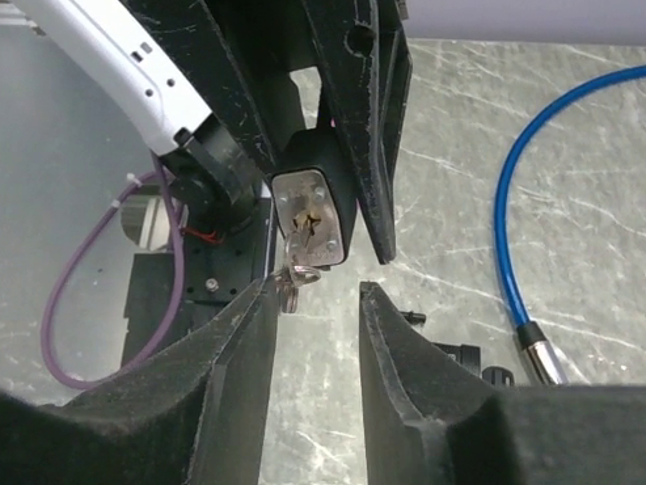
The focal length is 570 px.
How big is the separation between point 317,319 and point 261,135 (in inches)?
14.57

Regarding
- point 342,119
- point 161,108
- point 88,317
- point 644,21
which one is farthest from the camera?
point 644,21

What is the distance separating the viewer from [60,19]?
0.392 metres

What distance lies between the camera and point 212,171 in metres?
0.444

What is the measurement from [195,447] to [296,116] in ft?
0.520

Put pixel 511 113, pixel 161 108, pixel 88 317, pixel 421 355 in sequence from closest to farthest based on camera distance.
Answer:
pixel 421 355
pixel 161 108
pixel 88 317
pixel 511 113

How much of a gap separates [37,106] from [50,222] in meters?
0.157

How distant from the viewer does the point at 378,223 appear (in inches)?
7.45

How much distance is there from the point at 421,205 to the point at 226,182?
223 millimetres

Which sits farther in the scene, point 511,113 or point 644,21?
point 644,21

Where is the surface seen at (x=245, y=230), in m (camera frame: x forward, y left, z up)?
(0.556, 0.075, 0.012)

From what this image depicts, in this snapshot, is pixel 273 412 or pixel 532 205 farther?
pixel 532 205

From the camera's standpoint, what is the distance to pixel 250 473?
11.2cm

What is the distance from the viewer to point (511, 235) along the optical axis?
0.569m

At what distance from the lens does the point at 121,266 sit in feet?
1.808

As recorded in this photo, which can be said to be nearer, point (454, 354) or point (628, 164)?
point (454, 354)

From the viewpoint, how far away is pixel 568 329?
0.525 metres

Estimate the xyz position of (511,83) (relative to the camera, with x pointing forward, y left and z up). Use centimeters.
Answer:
(66.0, -22.4, 18.9)

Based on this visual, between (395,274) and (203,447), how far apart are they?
0.485 meters

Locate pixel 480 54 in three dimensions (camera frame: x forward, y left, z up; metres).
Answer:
(0.681, -0.192, 0.230)

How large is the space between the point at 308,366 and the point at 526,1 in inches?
19.90

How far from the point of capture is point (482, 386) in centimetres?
8.2

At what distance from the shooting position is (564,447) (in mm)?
31
